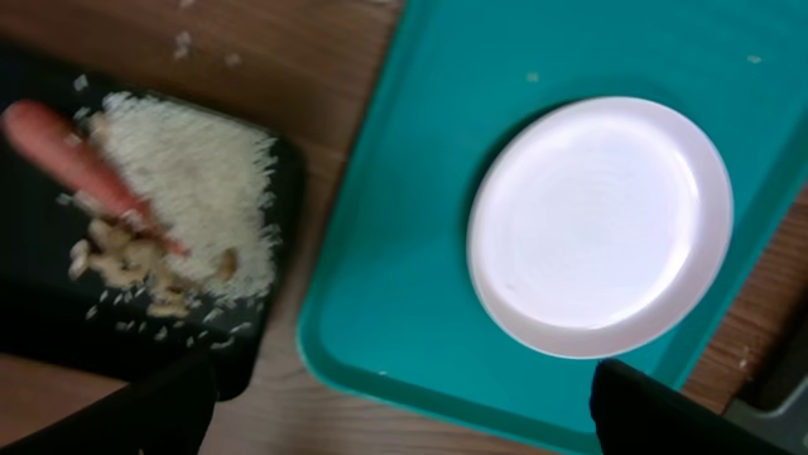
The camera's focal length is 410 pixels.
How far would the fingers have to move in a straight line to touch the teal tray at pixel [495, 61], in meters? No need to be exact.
Around 0.23 m.
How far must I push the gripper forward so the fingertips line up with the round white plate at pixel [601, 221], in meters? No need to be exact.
Around 0.20 m.
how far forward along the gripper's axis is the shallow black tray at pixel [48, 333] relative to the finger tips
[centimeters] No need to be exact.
Around 15 cm.
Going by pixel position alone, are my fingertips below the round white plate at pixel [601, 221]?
Yes.
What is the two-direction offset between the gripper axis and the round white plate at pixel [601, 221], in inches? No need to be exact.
Right: 6 in and down: 2 in.
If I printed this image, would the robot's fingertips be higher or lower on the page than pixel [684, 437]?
Higher.
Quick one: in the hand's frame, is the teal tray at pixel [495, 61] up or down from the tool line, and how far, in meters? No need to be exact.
Up: 0.05 m.
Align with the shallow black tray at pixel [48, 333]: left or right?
Left.
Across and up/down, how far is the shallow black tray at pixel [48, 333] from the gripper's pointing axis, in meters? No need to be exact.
Left: 0.24 m and down: 0.11 m.
